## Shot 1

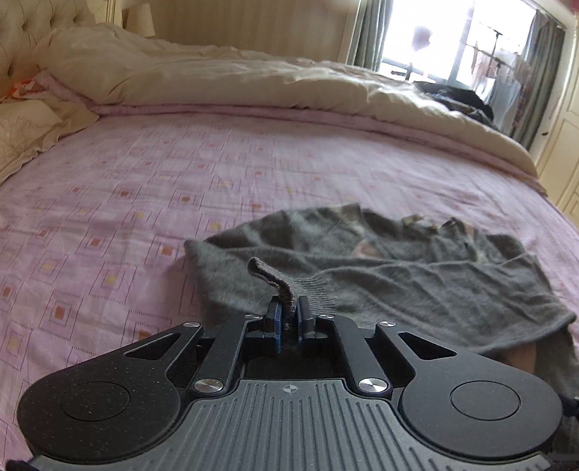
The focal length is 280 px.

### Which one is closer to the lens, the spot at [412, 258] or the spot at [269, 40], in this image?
The spot at [412, 258]

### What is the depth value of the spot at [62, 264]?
About 190 millimetres

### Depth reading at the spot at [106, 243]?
About 220 millimetres

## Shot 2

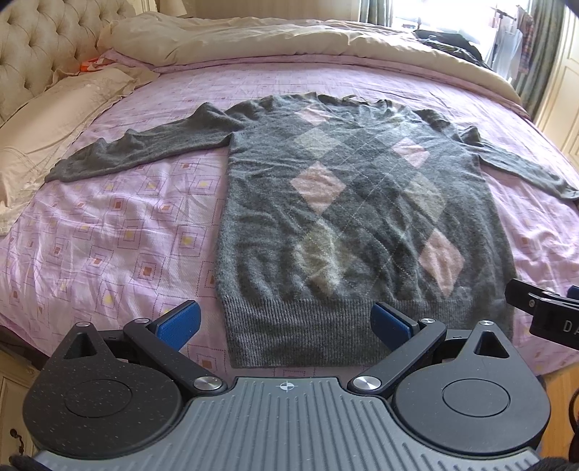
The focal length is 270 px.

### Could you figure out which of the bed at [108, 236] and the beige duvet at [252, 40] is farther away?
The beige duvet

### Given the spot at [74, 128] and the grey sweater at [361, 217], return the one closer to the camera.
The grey sweater at [361, 217]

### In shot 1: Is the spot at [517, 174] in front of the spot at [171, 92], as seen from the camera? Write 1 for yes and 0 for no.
0

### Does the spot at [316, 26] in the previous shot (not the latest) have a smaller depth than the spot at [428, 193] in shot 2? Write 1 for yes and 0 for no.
0

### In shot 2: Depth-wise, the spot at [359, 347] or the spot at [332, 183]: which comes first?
The spot at [359, 347]

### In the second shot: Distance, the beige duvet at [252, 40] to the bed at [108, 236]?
About 782 millimetres

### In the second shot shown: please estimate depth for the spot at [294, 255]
About 268 millimetres

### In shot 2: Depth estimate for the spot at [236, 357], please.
About 209 millimetres

